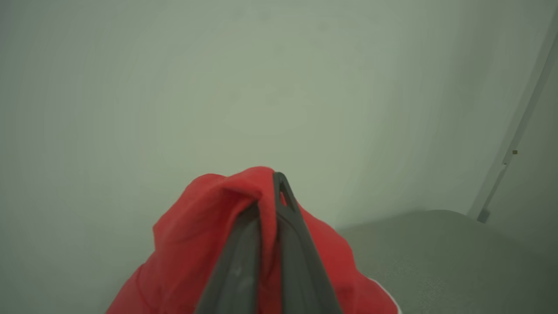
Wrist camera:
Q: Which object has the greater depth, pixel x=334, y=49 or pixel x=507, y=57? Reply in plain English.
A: Pixel x=507, y=57, I'd say.
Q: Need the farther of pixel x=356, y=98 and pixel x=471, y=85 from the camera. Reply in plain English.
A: Pixel x=471, y=85 lies farther out.
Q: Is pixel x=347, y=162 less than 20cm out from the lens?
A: no
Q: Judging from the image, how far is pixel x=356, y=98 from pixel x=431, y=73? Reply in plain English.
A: Around 16.9cm, point to point.
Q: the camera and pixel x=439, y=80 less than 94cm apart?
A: yes
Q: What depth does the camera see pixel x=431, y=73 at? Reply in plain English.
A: Maybe 43.5cm.
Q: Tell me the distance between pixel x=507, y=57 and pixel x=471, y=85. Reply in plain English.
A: 11.2cm
